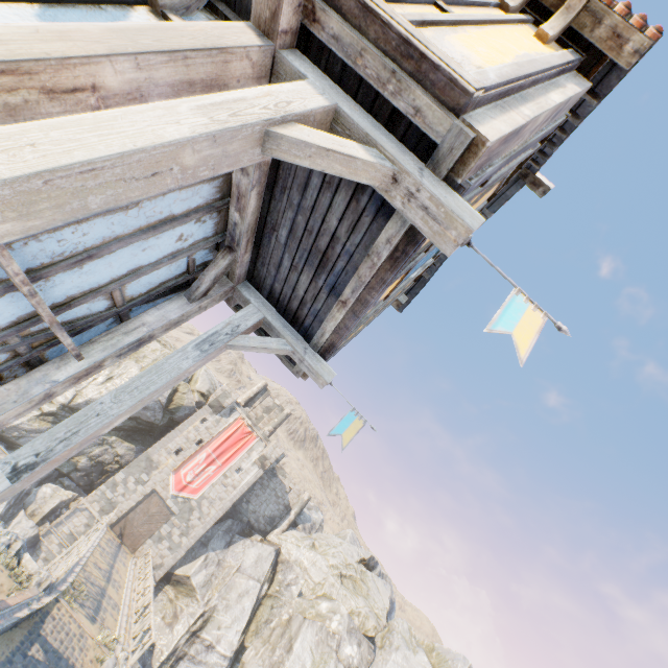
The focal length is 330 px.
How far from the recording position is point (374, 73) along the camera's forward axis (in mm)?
2098

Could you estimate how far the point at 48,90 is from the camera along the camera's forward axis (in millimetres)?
1540

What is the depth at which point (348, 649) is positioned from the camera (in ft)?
84.0

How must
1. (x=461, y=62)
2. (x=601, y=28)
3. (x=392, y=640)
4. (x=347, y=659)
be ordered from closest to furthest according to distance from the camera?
(x=461, y=62), (x=601, y=28), (x=347, y=659), (x=392, y=640)

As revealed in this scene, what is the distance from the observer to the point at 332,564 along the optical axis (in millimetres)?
32969

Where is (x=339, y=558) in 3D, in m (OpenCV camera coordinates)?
(0.59, 23.13, 34.34)

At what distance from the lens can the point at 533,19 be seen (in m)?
3.54

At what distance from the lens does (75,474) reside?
92.6 ft

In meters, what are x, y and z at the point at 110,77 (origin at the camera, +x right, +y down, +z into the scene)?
(-1.13, -1.29, 1.68)

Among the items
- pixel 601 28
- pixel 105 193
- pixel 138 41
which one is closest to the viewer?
pixel 105 193

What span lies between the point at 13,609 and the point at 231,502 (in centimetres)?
2368

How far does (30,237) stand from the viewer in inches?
94.1

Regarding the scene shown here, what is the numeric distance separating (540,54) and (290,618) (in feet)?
122

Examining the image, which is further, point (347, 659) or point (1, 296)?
point (347, 659)

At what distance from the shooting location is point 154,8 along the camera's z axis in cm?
226

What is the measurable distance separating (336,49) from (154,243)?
2.37m

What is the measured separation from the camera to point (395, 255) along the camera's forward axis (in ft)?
9.29

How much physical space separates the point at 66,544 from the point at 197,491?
9696 millimetres

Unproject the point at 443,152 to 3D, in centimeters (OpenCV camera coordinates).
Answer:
(68, -113, 209)

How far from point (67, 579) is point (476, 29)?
68.0 feet

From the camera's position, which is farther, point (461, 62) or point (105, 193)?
point (461, 62)

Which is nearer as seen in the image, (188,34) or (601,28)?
(188,34)

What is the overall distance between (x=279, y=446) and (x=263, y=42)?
3614 centimetres
